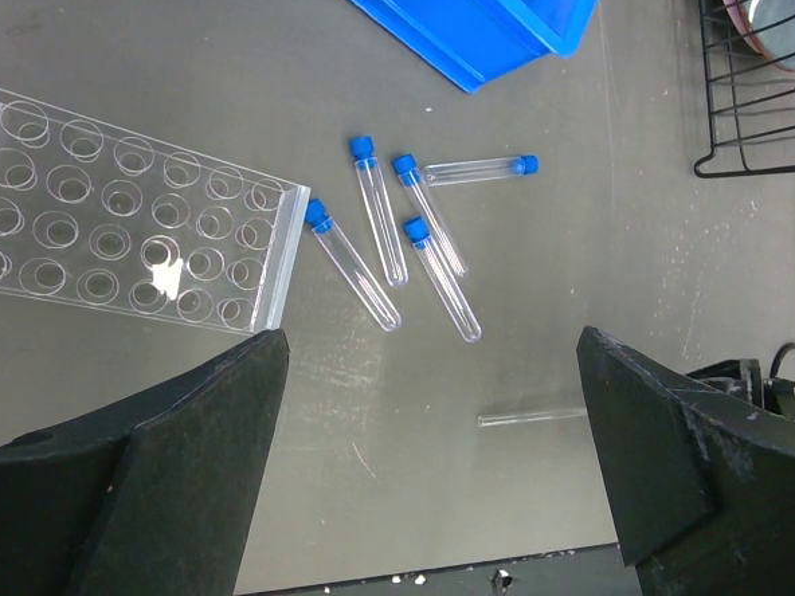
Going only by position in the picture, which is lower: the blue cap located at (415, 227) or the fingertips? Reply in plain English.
In the picture, the fingertips appear lower than the blue cap located at (415, 227).
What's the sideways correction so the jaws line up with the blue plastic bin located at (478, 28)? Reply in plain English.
The arm's lateral step to align the jaws with the blue plastic bin located at (478, 28) is 2.5 cm right.
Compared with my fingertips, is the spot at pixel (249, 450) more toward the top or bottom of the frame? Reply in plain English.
The spot at pixel (249, 450) is nearer the bottom of the frame than the fingertips.
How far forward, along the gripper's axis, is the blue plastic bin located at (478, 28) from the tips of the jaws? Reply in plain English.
Moving straight along its axis, the tool tip reaches the level of the blue plastic bin located at (478, 28) after 20.0 cm.
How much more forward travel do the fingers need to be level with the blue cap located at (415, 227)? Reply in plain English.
Looking down the gripper's axis, the fingertips are behind the blue cap located at (415, 227) by 14.0 cm.
